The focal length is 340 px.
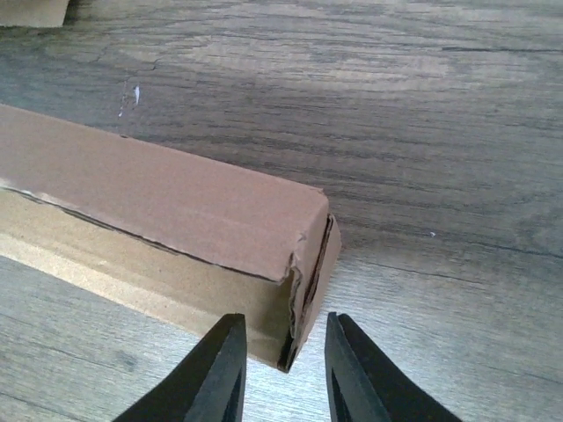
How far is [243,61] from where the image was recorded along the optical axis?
21.2cm

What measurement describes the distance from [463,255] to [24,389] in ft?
0.975

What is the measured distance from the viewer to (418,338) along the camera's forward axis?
18.3 cm

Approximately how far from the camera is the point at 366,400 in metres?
0.065

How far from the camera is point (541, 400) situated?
0.555 ft

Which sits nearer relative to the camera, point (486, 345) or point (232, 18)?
point (486, 345)

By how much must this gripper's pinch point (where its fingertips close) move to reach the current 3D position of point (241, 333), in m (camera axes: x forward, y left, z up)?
(-0.005, 0.012, 0.002)

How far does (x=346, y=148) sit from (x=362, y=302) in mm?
87

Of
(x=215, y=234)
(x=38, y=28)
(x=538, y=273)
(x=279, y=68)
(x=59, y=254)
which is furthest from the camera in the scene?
(x=38, y=28)

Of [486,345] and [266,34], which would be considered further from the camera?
[266,34]

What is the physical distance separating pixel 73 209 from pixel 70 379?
0.191 m

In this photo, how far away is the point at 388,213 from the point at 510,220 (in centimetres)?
6.1

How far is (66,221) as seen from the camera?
11.8 centimetres

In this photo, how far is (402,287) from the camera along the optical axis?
18.6 centimetres

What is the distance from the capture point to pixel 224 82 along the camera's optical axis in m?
0.214

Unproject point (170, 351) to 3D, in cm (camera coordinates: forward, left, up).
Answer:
(21.4, 6.9, -8.8)

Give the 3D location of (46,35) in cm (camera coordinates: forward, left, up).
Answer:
(24.6, 16.9, 12.7)

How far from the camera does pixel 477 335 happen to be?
0.177 m

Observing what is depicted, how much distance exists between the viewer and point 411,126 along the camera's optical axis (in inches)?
7.43

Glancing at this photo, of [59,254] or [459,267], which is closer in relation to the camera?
[59,254]

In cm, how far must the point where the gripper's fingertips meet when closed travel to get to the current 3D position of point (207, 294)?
3.0

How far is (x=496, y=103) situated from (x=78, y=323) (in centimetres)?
28.8

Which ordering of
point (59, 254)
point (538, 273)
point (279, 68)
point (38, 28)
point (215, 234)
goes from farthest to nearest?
point (38, 28) → point (279, 68) → point (538, 273) → point (59, 254) → point (215, 234)

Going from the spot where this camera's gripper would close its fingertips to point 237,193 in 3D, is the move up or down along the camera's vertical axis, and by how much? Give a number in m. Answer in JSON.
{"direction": "up", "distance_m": 0.040}

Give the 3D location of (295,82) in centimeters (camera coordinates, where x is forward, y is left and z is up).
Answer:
(20.4, -0.9, 7.7)

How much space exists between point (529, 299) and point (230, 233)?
6.51 inches

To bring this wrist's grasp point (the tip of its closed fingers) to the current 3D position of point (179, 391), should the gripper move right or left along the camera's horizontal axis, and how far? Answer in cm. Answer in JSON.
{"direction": "left", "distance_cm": 1.8}
